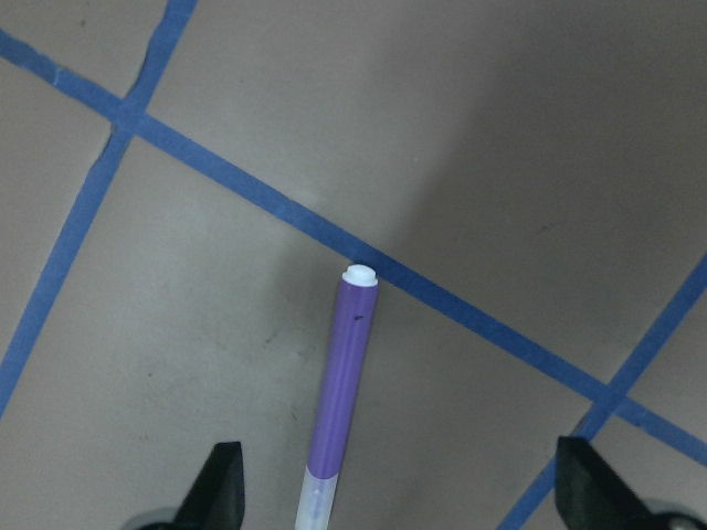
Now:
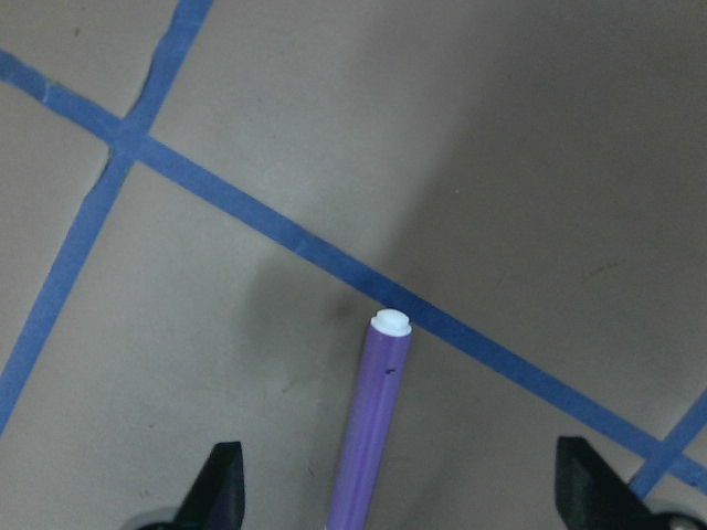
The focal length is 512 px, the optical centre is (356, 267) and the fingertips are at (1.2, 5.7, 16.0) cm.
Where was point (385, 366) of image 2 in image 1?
[354, 313]
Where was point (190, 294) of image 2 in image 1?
[183, 254]
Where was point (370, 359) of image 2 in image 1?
[342, 308]
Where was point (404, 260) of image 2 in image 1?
[374, 222]
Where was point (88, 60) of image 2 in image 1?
[93, 47]
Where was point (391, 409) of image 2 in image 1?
[362, 353]
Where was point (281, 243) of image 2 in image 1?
[262, 207]
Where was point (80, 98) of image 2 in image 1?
[85, 81]
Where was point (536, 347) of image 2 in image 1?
[490, 298]
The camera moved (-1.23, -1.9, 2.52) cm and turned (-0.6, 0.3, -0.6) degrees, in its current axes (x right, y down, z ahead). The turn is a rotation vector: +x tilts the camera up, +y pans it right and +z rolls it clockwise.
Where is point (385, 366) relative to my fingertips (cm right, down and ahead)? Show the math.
In image 1: (354, 313)
Lens distortion: small
With the camera's turn undone = (354, 313) rotated by (0.6, -0.3, 0.6) degrees = (351, 308)
Parallax in y = 308 - 366 = -58 px
Pixels from centre = 308 - 267 = 41 px
Depth = (focal length * move down - pixels from centre * move ahead) / parallax = (512 * (-1.9) - 41 * 2.52) / (-58) = (-972.8 - 103.32) / (-58) = -1076.12 / (-58) = 18.6 cm
Right of the camera = (x - centre x) * depth / focal length = (385 - 356) * 18.6 / 512 = 1.1 cm
Down from the camera = (y - centre y) * depth / focal length = (366 - 267) * 18.6 / 512 = 3.6 cm
Offset = (right, down, depth) - fingertips = (1.1, 3.6, 18.6) - (1.2, 5.7, 16.0) = (-0.1, -2.1, 2.6) cm
Between the fingers? no
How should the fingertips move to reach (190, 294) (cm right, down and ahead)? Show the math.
In image 1: (183, 254)
Lens distortion: small
With the camera's turn undone = (183, 254) rotated by (0.6, -0.3, 0.6) degrees = (180, 247)
Parallax in y = 247 - 294 = -47 px
Pixels from centre = 247 - 267 = -20 px
Depth = (focal length * move down - pixels from centre * move ahead) / parallax = (512 * (-1.9) - (-20) * 2.52) / (-47) = (-972.8 - (-50.4)) / (-47) = -922.4 / (-47) = 19.6 cm
Right of the camera = (x - centre x) * depth / focal length = (190 - 356) * 19.6 / 512 = -6.4 cm
Down from the camera = (y - centre y) * depth / focal length = (294 - 267) * 19.6 / 512 = 1.0 cm
Offset = (right, down, depth) - fingertips = (-6.4, 1.0, 19.6) - (1.2, 5.7, 16.0) = (-7.6, -4.7, 3.6) cm
Between the fingers? no
